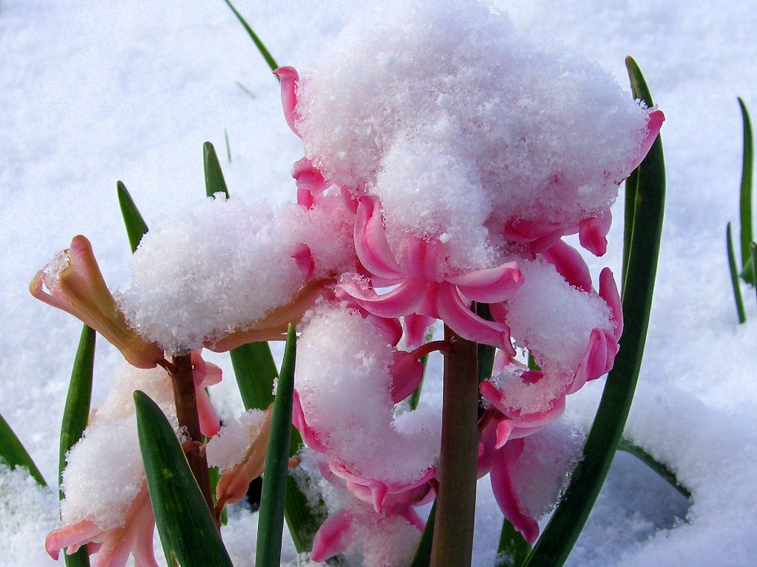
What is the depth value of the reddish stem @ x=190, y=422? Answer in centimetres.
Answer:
23.9 cm.
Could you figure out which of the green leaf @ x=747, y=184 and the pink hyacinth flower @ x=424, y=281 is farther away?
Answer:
The green leaf.
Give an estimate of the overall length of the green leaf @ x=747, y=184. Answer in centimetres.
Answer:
6.1 cm.
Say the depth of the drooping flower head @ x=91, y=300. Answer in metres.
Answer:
0.230 m.
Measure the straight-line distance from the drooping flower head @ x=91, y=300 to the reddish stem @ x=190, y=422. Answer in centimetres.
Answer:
3.1 cm.
